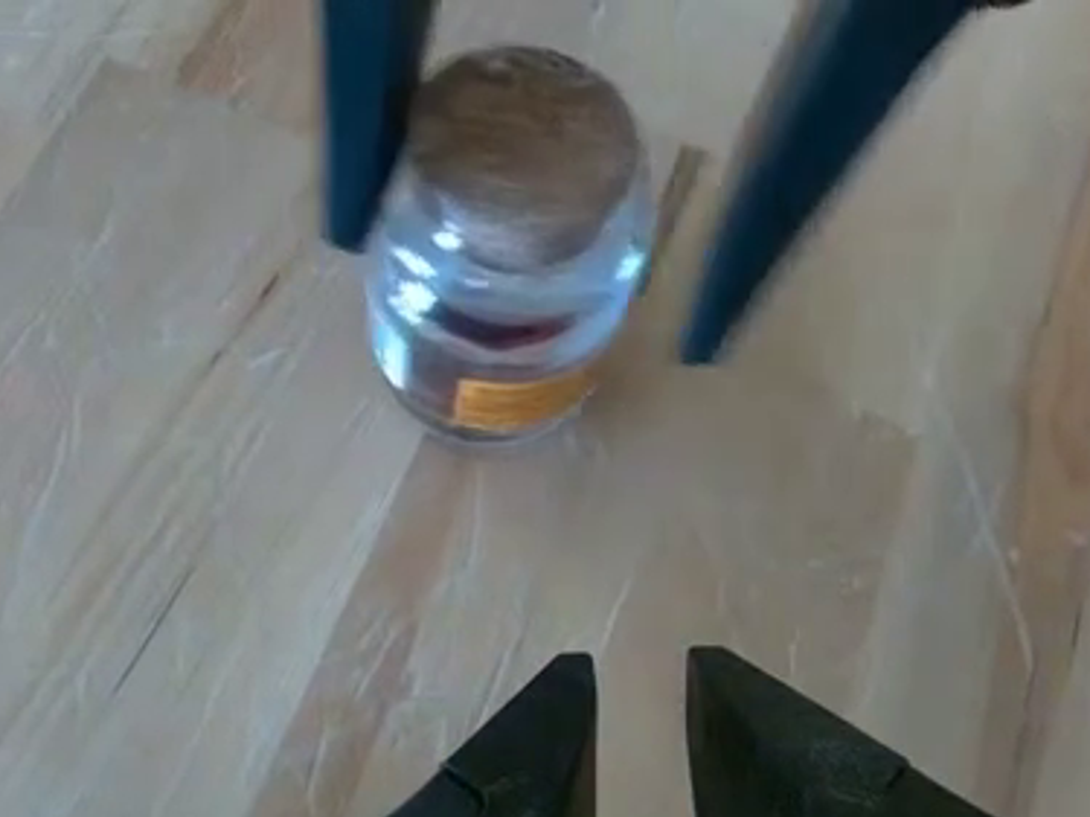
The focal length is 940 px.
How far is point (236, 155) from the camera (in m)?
0.179
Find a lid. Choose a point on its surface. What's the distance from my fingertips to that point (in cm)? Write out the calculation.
Where the fingertips would meet: at (628, 694), depth ≈ 11.0 cm
Lid: at (524, 146), depth ≈ 11.7 cm
Forward = object depth - fingertip depth = 11.7 - 11.0 = 0.7 cm
Right of the fingertips ≈ -1.2 cm
Down from the fingertips ≈ -6.7 cm
Total distance = √(forward² + right² + down²) = √(0.7² + (-1.2)² + (-6.7)²) = 6.8 cm
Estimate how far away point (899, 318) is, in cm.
18.9
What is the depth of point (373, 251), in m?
0.130
